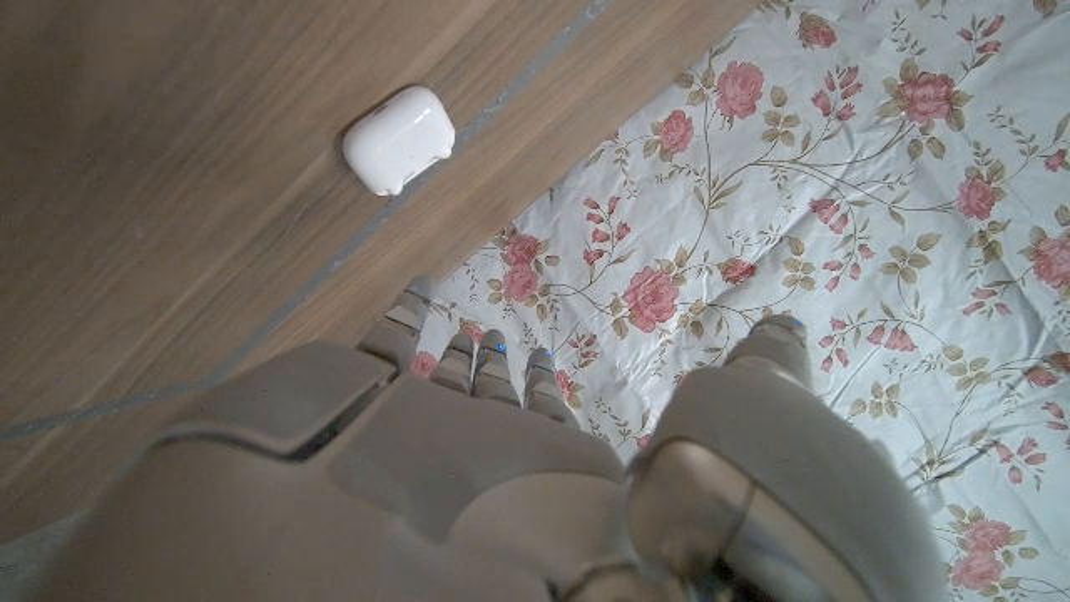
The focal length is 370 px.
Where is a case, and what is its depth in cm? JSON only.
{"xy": [398, 137], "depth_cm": 20.2}
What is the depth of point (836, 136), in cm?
47.3
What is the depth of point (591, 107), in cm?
38.5
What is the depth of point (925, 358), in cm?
49.3
